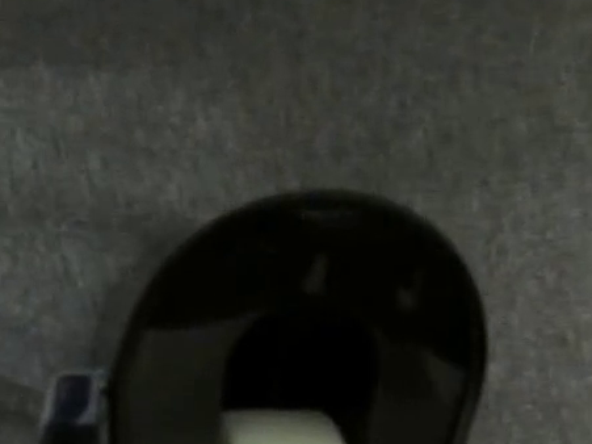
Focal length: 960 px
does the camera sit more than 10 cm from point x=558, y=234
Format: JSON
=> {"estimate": true}
